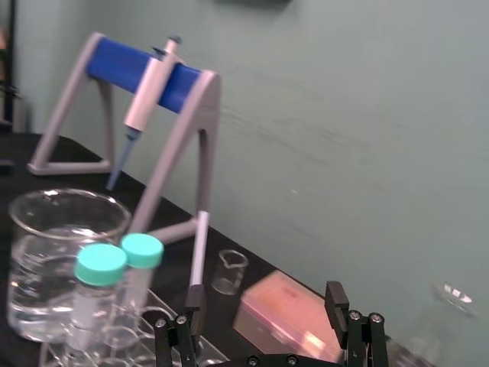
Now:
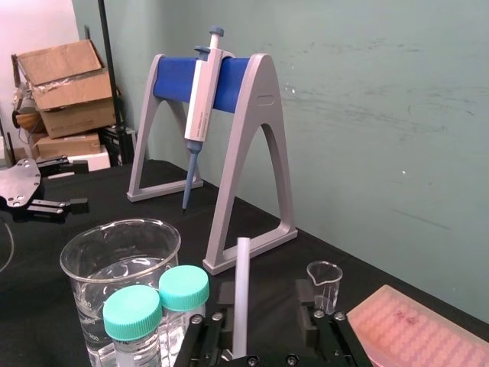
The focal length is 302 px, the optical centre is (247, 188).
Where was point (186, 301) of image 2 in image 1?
[146, 261]
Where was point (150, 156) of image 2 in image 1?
[35, 128]
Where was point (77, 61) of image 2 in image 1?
out of view
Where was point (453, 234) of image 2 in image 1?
[320, 244]
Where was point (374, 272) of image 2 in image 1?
[265, 265]
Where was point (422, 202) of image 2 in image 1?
[303, 217]
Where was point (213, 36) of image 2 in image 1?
[171, 41]
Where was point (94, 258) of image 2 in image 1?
[36, 221]
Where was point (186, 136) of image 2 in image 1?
[127, 123]
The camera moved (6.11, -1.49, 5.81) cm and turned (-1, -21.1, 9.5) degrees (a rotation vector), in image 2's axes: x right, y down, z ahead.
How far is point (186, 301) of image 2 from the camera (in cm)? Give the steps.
Same point in image 1: (146, 261)
Lens distortion: small
With the camera's turn undone = (146, 261) rotated by (1, 21.1, -9.5) degrees = (273, 258)
Shift in x = 273 - 186 = 87 px
Pixels from centre = 273 - 247 = 26 px
Depth = (focal length * move right - pixels from centre * move ahead) / shift = (302 * 6.11 - 26 * 5.81) / 87 = (1845.22 - 151.06) / 87 = 1694.16 / 87 = 19.5 cm
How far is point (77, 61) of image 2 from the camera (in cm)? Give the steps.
Same point in image 1: out of view, so can't triangulate
Depth by eye: about 158.1 cm
